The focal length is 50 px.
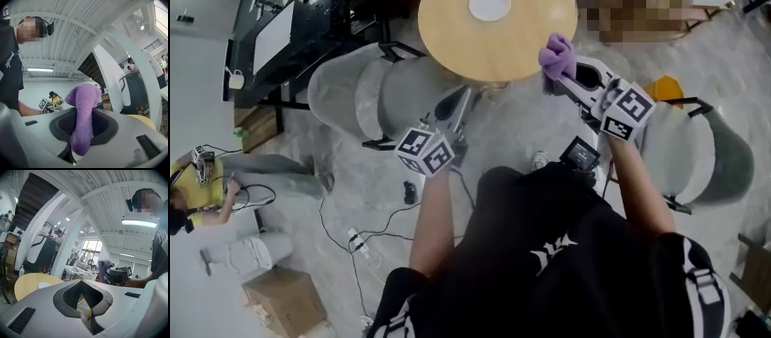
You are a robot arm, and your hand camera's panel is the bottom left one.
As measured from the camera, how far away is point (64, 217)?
4965 millimetres

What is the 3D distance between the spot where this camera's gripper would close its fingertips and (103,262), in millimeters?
154

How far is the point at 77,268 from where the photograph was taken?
1546 millimetres

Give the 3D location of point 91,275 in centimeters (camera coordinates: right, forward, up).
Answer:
(16.3, 102.2, -46.7)

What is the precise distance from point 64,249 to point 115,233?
2.242m

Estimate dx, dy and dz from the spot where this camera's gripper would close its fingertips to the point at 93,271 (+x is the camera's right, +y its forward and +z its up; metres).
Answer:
(0.393, 1.887, -0.693)

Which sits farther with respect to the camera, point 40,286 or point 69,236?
point 69,236

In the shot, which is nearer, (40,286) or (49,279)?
(40,286)

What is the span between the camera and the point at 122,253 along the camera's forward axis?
3.490 metres

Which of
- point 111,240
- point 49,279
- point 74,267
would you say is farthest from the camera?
point 111,240

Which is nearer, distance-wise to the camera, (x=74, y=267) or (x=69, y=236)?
(x=69, y=236)

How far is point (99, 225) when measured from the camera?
2036 millimetres

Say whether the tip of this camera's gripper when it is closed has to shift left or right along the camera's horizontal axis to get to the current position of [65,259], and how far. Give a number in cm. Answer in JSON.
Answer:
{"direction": "left", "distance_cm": 42.3}

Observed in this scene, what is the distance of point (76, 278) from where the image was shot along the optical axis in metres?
0.949

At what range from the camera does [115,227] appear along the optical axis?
182.8 cm

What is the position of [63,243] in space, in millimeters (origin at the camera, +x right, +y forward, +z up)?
(-488, 1099, 254)

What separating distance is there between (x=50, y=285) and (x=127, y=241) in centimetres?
349.3

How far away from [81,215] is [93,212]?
2.331 feet

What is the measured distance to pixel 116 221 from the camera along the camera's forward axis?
1.518 meters

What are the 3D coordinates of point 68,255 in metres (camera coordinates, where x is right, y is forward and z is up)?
(-0.356, 1.124, -0.026)

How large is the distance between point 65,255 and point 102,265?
97.1 centimetres

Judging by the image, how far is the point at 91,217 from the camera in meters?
1.566

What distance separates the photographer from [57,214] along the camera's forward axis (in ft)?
15.266

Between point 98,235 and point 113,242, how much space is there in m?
1.302

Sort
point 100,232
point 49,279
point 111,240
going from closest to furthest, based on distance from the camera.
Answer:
1. point 49,279
2. point 100,232
3. point 111,240

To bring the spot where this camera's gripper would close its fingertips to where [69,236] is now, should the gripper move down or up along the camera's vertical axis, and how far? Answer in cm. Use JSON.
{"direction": "up", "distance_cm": 44.5}

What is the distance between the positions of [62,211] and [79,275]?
6.550m
